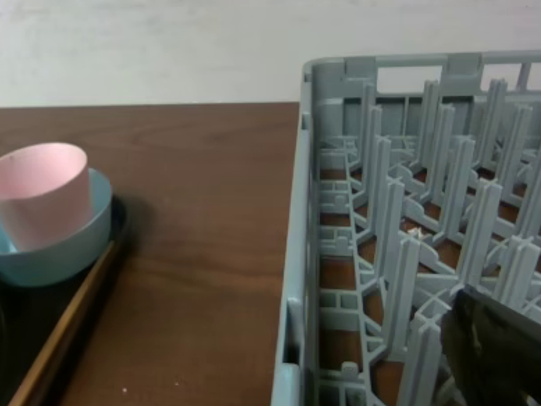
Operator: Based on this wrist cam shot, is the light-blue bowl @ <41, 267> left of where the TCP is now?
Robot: yes
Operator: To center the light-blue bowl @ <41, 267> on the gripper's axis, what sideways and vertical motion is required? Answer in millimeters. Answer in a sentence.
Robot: Aligning the claw with the light-blue bowl @ <41, 267> in the gripper's frame takes 126 mm left and 127 mm down.
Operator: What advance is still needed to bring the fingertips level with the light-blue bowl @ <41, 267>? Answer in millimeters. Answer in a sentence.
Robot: Only counting the approach direction, the light-blue bowl @ <41, 267> is forward of the fingertip plane by 188 mm.
